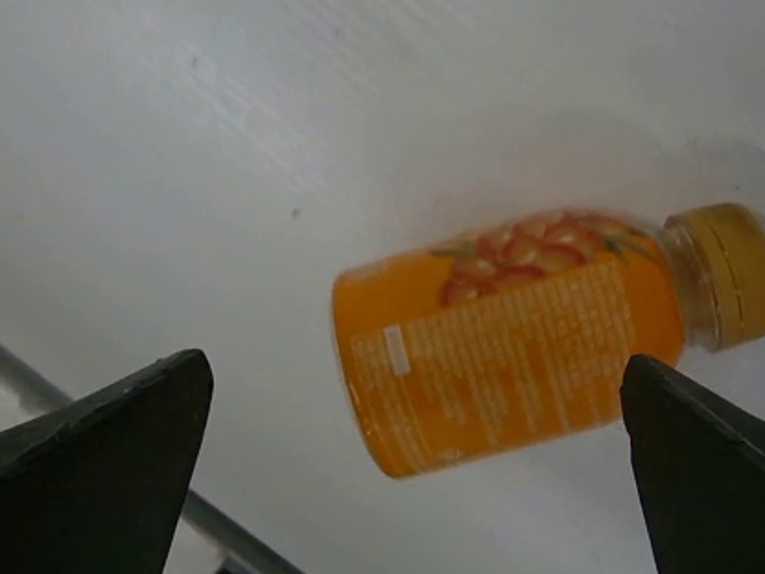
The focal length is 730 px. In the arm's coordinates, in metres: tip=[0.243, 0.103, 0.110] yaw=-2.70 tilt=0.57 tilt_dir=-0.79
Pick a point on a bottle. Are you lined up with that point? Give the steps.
Bottle: pixel (487, 342)
Going straight down, the gripper lands at: (446, 310)
Error right in the image ≈ 0.011 m
Error up in the image ≈ -0.006 m
Image right, in the arm's axes = (cos(yaw), sin(yaw)) = (cos(-2.70), sin(-2.70)) = (-0.904, -0.427)
Image up, in the arm's axes = (-sin(yaw), cos(yaw)) = (0.427, -0.904)
Move = error right * image right + error up * image up = 0.011 * (-0.904, -0.427) + (-0.006) * (0.427, -0.904) = (-0.013, 0.001) m
New position = tip + move = (0.243, 0.103) + (-0.013, 0.001) = (0.230, 0.104) m
Distance to move = sqrt((-0.013)^2 + 0.001^2) = 0.013 m
Lined up (within 0.02 m)? 0.013 < 0.02, so yes
